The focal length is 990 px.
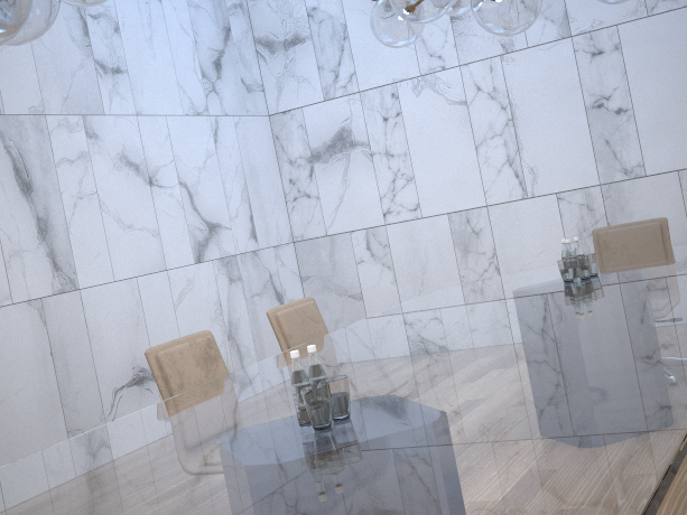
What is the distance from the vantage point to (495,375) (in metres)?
3.01

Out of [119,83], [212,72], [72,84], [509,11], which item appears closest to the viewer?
[509,11]

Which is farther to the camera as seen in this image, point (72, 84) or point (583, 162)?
point (583, 162)

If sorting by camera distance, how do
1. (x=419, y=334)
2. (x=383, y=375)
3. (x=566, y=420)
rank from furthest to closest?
(x=419, y=334), (x=383, y=375), (x=566, y=420)

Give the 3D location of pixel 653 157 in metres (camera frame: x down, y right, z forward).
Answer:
(-0.81, 2.50, 7.99)

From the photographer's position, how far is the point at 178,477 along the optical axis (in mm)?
2482

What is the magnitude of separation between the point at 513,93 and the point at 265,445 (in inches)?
249

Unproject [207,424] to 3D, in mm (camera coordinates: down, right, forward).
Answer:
(522, -424, 3121)

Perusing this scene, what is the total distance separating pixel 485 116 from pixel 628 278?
13.0 ft

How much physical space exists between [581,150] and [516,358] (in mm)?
5353

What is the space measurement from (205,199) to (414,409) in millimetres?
5941

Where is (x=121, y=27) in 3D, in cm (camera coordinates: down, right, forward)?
(-183, -176, 782)

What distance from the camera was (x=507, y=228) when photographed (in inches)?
339

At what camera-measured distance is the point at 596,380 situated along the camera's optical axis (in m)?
2.67

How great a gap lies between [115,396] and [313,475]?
5.17 m

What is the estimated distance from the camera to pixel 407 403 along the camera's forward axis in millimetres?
2845

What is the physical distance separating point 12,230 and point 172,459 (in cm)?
424

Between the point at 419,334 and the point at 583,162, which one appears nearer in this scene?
the point at 419,334

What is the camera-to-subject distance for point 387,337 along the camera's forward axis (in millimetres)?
4392

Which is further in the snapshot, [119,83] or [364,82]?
[364,82]

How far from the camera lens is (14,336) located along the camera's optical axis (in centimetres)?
641

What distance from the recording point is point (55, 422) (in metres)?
6.61

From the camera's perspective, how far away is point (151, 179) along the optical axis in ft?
25.8
